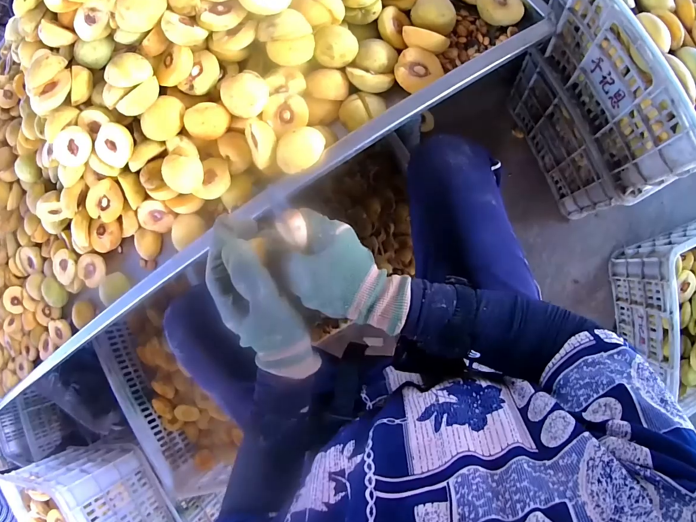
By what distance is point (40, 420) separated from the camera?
34.88 inches

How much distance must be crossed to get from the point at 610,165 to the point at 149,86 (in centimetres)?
73.3

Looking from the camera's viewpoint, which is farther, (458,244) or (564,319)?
(458,244)

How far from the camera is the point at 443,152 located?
16.00 inches

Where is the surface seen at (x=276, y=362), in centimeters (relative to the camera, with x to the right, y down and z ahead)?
(-6.4, 9.4, 32.5)

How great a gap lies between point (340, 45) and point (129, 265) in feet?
1.562

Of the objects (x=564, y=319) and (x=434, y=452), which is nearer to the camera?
(x=434, y=452)

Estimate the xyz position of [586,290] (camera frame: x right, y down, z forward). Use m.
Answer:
(0.591, 0.073, 0.761)

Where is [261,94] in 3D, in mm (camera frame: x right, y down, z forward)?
(-100, -204, 407)

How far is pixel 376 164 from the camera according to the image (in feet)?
2.386

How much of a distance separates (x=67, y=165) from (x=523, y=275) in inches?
25.38

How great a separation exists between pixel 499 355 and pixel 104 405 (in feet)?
3.712

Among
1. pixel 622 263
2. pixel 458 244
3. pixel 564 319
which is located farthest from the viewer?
pixel 622 263

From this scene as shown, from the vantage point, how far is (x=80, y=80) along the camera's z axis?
0.340m

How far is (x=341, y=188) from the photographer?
0.713 meters

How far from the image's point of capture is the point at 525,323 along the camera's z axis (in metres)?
0.287

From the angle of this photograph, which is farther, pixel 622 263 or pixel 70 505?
pixel 622 263

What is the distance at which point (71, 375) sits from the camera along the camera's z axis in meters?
0.824

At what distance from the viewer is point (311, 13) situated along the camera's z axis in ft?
1.233

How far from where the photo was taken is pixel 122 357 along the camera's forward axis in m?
0.766

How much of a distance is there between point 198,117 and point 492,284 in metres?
0.402

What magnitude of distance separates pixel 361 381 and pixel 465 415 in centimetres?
21.5

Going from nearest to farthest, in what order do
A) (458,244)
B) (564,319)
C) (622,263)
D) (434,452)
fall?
(434,452) → (564,319) → (458,244) → (622,263)
